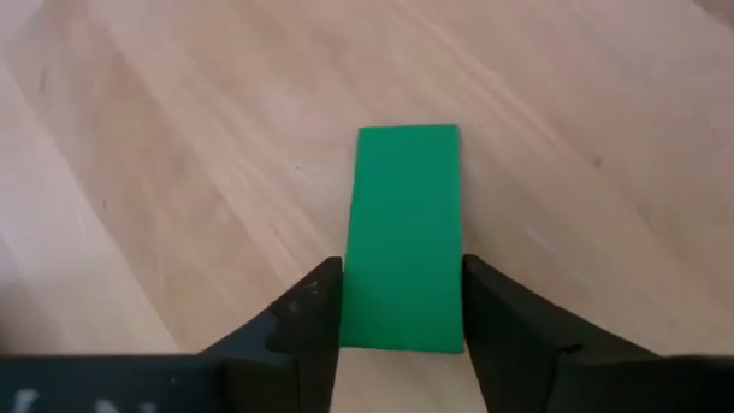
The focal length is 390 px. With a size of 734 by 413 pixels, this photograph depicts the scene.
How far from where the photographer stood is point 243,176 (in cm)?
13.1

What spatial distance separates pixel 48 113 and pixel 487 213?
0.578 ft

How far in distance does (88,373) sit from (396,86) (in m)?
0.104

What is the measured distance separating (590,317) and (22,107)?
22.4cm

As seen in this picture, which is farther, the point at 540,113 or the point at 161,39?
the point at 161,39

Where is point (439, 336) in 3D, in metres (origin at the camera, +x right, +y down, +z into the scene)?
(0.017, 0.030, 0.090)

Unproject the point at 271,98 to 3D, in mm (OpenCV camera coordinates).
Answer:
(-32, -36, 130)

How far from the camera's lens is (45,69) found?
0.528 feet

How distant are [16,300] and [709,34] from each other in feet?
0.818

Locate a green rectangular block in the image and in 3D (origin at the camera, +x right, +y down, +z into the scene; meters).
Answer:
[408,198], at (0.011, -0.002, 0.104)

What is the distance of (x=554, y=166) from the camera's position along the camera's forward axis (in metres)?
0.104

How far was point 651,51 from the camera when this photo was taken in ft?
0.327

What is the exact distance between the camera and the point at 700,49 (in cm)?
9.6

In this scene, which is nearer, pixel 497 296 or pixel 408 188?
pixel 497 296

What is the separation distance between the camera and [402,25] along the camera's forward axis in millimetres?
119

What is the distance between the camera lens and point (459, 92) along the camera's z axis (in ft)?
0.370

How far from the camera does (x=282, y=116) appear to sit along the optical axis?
128mm

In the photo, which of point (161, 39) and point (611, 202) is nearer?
point (611, 202)
